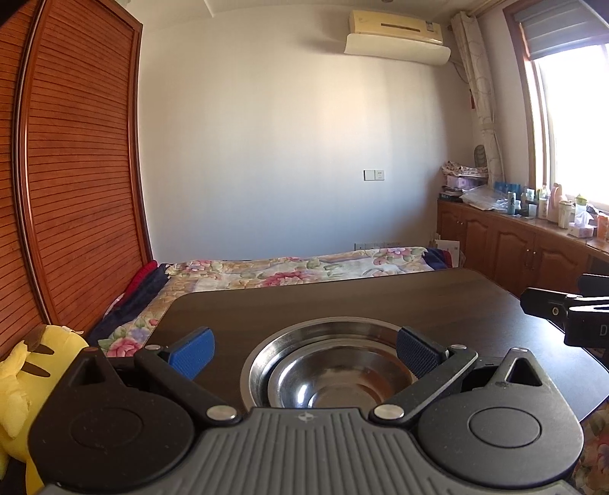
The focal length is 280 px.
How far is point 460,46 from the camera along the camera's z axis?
5.015ft

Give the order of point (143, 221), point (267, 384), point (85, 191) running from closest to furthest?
point (267, 384), point (85, 191), point (143, 221)

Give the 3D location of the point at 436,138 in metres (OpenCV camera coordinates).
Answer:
(1.070, -1.041, 2.011)

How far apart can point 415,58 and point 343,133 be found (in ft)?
3.076

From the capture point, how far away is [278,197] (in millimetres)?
2102

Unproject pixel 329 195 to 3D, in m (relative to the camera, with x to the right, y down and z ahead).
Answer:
(0.174, -0.524, 2.125)

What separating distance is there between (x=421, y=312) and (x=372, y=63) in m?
2.181

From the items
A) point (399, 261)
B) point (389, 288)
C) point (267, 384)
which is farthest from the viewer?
point (399, 261)

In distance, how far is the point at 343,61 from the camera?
5.853ft

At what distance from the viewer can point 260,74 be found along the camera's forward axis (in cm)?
178.2

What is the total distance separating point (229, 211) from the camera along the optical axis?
210.3 centimetres

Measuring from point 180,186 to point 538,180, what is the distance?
2.625 metres

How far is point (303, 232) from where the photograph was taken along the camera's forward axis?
2198 millimetres

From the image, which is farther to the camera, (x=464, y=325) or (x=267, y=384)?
(x=464, y=325)

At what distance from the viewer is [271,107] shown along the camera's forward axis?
6.165ft

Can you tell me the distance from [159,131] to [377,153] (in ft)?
5.688

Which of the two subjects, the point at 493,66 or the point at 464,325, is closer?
the point at 464,325

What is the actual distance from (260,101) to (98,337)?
1886 mm

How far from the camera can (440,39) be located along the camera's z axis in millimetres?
1553

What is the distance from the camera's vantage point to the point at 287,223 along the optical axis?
216.7cm

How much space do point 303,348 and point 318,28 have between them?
2404mm

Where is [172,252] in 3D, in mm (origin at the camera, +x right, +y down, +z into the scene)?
(-1108, -96, 2162)

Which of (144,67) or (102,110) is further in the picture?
(144,67)
